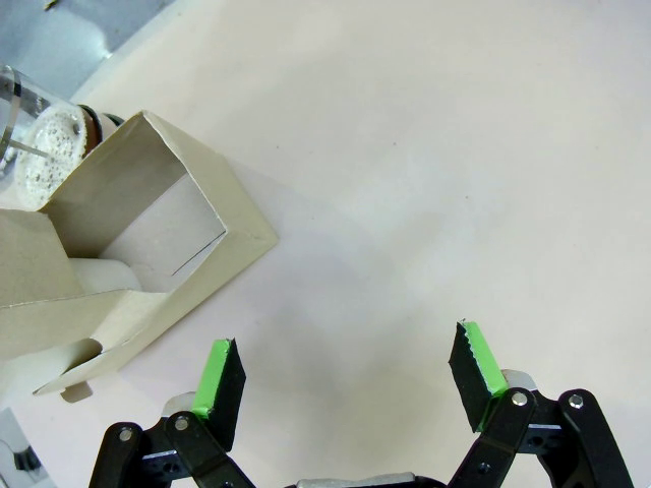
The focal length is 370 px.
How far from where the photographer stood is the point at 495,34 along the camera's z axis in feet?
0.76

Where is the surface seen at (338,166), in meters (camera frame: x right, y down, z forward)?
(0.009, -0.056, 0.245)

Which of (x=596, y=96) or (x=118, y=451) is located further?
(x=596, y=96)

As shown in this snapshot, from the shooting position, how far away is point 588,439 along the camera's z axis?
0.07 meters

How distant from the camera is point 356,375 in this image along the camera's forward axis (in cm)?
23.6

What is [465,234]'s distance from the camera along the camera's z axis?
23.0cm

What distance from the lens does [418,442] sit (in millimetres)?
226

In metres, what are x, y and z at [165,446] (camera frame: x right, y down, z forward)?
(-0.046, 0.056, 0.088)

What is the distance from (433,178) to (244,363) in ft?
0.60

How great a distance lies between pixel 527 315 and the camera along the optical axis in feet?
0.72

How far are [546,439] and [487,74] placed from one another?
24.4 cm

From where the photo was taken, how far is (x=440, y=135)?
0.24m

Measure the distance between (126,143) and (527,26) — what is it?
305 mm

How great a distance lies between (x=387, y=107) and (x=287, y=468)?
271 millimetres

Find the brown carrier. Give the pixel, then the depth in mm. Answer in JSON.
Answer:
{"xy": [133, 245], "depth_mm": 267}

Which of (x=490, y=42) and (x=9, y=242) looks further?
(x=490, y=42)

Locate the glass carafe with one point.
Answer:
(41, 142)

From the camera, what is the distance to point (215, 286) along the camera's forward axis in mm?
233
